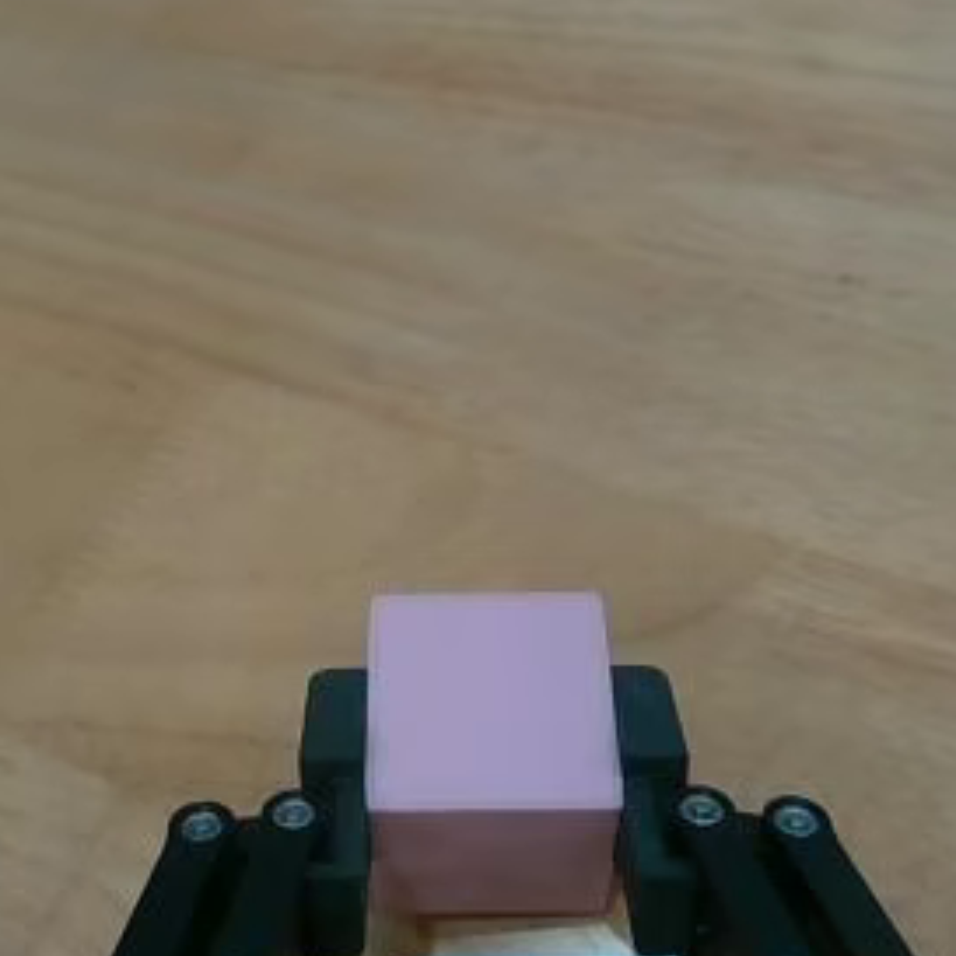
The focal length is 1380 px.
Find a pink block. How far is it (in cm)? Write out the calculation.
Location: (492, 751)
Edges: (489, 597), (497, 912)
Apparent span = sqrt((497 - 489)^2 + (912 - 597)^2) = 315 px
Actual span ≈ 4.0 cm
Distance from the camera = focal length * actual span / apparent span = 1380 * 4.0 / 315 = 17.5 cm
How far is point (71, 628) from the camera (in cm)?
22.6
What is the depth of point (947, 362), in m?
0.228
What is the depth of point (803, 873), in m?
0.137
